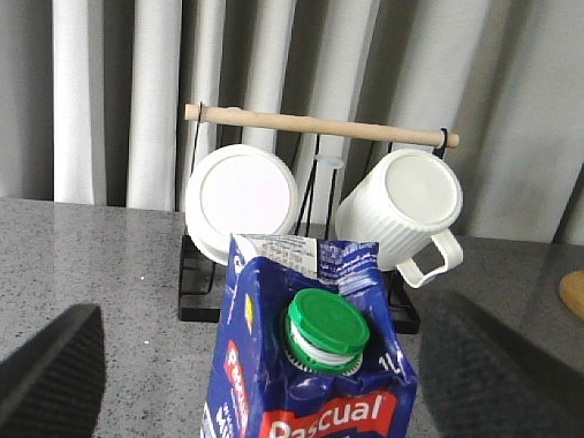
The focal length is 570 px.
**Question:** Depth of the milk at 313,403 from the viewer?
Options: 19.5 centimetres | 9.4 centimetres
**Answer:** 19.5 centimetres

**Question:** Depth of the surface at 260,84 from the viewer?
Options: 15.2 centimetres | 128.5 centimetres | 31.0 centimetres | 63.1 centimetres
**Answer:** 63.1 centimetres

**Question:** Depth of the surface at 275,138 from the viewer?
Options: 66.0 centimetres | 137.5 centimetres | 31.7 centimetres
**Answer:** 66.0 centimetres

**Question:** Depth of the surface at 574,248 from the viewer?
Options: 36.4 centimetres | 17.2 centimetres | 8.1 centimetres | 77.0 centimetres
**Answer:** 77.0 centimetres

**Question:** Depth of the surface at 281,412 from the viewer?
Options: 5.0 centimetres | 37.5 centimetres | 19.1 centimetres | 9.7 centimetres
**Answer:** 19.1 centimetres

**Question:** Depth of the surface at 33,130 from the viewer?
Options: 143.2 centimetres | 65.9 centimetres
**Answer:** 65.9 centimetres

